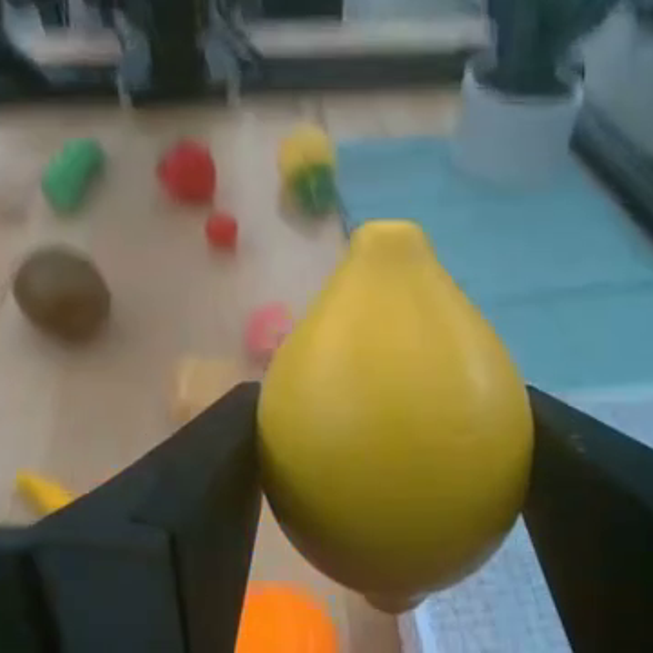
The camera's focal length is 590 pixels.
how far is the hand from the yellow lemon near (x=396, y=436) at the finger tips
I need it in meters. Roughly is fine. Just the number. 0.03
